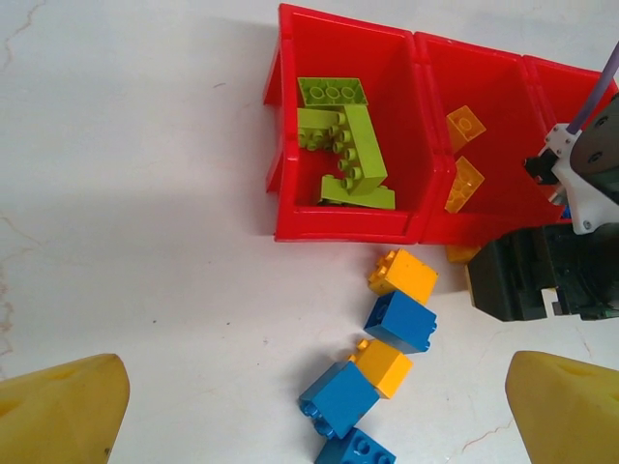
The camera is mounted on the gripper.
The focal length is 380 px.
The larger blue brick at <358, 449> and the lime green lego at <381, 198> differ in distance from the gripper's fingertips, and the closer object is the larger blue brick.
Toward the lime green lego at <381, 198>, the small blue brick at <342, 395> needs a camera-frame move of 4 cm right, 13 cm up and 6 cm forward.
